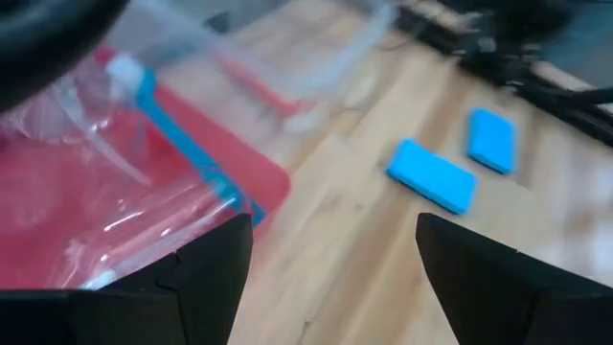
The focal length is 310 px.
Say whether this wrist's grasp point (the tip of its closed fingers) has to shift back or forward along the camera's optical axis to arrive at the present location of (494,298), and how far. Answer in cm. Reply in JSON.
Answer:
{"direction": "back", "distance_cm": 4.0}

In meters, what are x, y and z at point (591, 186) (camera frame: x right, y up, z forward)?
(0.416, -0.016, 0.451)

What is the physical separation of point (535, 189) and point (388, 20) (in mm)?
400

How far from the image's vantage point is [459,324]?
0.272 ft

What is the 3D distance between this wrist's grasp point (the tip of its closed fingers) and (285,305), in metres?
0.19

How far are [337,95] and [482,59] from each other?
30.1 centimetres

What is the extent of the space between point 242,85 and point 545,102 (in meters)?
0.51

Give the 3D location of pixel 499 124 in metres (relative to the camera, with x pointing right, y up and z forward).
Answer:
(0.288, 0.078, 0.464)

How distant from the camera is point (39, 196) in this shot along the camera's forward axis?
249 mm

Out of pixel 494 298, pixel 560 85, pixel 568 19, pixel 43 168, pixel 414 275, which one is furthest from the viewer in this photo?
pixel 560 85

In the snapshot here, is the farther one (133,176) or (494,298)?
(133,176)

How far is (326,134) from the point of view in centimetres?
39.4

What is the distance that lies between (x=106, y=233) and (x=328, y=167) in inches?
8.91

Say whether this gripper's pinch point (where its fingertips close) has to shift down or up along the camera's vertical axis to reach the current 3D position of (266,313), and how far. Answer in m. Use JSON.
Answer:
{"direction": "down", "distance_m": 0.097}

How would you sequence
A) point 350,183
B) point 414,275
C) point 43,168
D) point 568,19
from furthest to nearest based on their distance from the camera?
1. point 568,19
2. point 350,183
3. point 414,275
4. point 43,168

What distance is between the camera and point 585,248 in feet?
1.24

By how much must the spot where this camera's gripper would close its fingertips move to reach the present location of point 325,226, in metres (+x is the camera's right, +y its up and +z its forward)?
(0.007, -0.033, 0.210)

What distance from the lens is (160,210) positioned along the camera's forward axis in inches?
10.55

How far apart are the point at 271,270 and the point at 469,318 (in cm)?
22.3

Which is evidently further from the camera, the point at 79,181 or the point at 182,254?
the point at 79,181

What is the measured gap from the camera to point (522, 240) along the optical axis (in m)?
0.36

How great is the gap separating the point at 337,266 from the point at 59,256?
228mm

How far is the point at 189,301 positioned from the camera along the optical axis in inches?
2.48

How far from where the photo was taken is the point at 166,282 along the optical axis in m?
0.06

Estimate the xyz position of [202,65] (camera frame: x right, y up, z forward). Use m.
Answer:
(-0.142, 0.147, 0.415)

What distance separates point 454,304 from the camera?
85 millimetres

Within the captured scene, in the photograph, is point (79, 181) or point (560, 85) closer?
point (79, 181)
